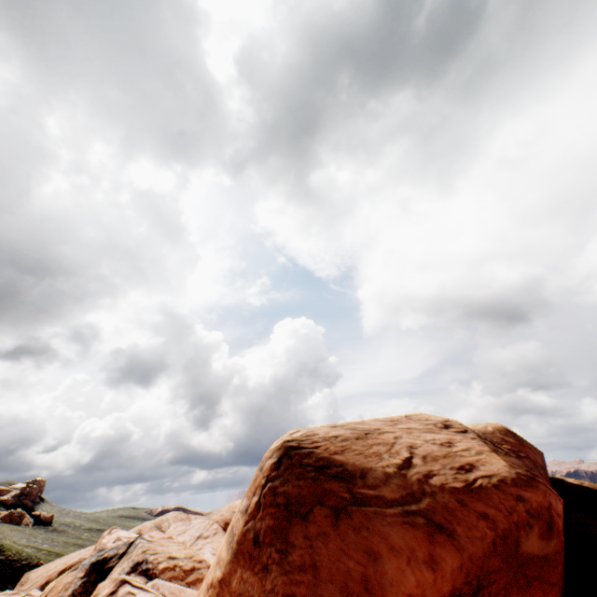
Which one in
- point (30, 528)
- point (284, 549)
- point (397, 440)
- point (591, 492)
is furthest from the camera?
point (30, 528)

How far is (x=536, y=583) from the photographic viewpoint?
7723 millimetres

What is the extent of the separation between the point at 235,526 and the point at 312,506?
3.04 meters

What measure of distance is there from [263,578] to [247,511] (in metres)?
1.72

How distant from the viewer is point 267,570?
7855mm

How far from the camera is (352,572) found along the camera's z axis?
7.03 meters

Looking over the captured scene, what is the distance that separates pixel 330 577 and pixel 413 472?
3516mm

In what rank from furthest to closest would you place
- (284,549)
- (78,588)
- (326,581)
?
(78,588), (284,549), (326,581)

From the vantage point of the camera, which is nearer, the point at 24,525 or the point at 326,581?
the point at 326,581

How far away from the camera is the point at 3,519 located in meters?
75.2

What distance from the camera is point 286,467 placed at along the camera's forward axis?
30.2 ft

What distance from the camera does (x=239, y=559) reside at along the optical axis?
8609 mm

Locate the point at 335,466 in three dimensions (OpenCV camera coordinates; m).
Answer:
(1.11, 5.09, 9.02)

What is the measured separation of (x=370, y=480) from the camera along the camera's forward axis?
338 inches

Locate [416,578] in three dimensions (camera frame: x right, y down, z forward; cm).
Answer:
(265, 631, 671)

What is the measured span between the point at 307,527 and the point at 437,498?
360 centimetres

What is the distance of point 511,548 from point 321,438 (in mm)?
5607

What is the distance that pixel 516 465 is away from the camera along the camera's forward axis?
9805mm

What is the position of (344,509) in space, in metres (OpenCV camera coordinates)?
(1.22, 5.59, 7.90)

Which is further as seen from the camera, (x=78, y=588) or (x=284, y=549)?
(x=78, y=588)

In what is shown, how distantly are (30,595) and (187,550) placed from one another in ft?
46.5

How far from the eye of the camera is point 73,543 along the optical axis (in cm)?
7375
